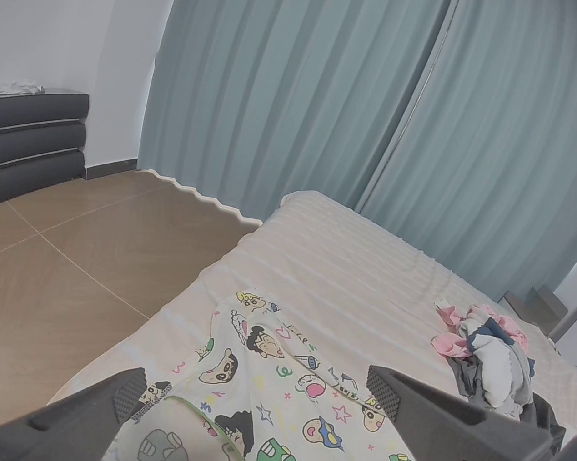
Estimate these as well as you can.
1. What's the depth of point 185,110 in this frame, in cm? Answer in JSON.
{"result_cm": 142.2}
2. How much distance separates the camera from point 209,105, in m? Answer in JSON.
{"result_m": 1.395}
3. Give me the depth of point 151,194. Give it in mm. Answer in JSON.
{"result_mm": 1401}
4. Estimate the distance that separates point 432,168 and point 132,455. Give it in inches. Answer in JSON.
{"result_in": 61.8}
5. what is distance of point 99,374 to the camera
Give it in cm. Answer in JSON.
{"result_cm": 17.9}
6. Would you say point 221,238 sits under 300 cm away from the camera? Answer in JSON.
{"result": true}
